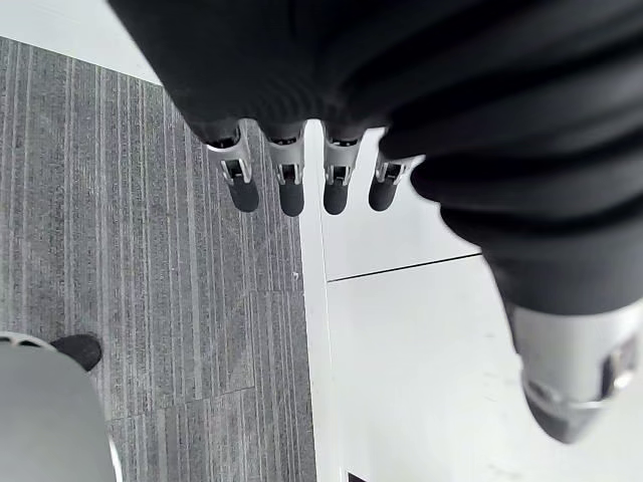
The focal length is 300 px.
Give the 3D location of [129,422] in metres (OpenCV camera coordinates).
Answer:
(-0.337, 0.298, 0.511)

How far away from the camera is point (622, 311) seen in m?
0.066

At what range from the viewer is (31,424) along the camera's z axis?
0.500 feet

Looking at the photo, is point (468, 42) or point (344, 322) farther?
point (344, 322)

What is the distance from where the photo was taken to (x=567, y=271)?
0.218 feet

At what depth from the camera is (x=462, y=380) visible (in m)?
0.434

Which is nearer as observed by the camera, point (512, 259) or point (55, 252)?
point (512, 259)

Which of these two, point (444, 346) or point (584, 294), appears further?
point (444, 346)

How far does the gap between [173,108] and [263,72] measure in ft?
2.306

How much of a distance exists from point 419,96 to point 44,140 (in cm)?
68.6

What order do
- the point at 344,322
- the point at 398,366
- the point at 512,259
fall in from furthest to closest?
the point at 344,322 → the point at 398,366 → the point at 512,259

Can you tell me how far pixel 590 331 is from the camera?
0.069 meters

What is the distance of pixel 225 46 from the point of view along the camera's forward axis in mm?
62

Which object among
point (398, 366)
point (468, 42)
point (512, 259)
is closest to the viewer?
point (468, 42)

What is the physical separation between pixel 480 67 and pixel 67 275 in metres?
0.644

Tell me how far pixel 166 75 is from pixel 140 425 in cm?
63.4

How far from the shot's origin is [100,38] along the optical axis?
1.654 feet

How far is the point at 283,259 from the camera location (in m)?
0.749

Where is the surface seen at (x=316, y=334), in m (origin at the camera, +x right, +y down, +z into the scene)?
(-0.030, 0.214, 0.732)

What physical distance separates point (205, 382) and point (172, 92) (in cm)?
63.4

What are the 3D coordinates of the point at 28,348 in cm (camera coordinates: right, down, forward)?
(-18.6, 6.4, 18.6)

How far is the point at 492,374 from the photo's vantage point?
40.0 cm

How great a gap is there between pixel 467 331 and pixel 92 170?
0.678 meters
